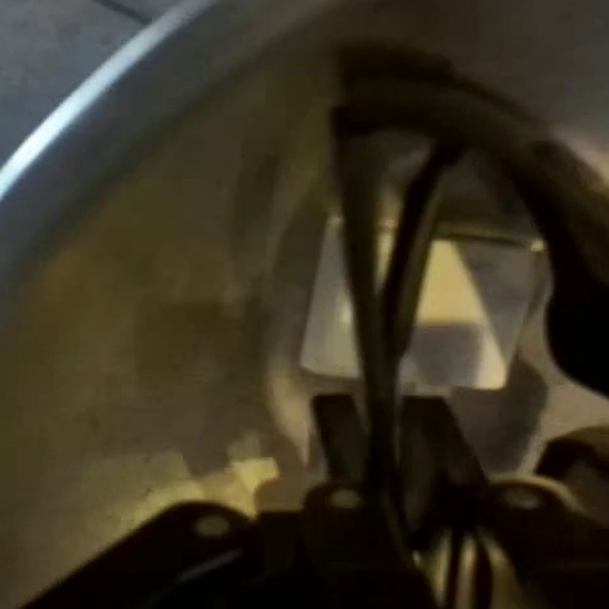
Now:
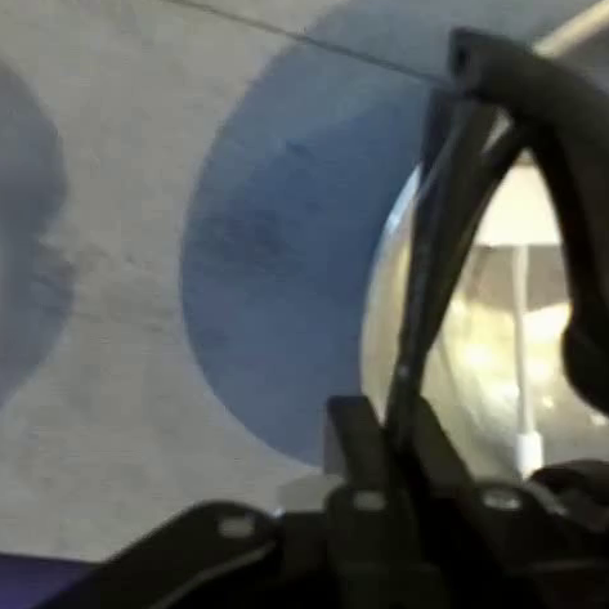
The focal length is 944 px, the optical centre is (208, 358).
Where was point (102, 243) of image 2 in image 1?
out of view
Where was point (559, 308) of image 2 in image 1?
hidden
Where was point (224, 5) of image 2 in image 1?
out of view
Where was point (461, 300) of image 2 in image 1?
hidden
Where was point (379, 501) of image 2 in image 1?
on the gripper
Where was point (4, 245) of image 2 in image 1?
out of view
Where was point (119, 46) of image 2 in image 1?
out of view
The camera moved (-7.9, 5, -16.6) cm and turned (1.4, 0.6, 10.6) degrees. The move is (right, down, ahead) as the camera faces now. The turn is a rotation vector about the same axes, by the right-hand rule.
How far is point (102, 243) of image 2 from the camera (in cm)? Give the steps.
Same point in image 1: out of view, so can't triangulate
Depth ~ 32.2 cm
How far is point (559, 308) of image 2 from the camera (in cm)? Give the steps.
Same point in image 1: hidden, so can't triangulate
Depth ~ 35.4 cm
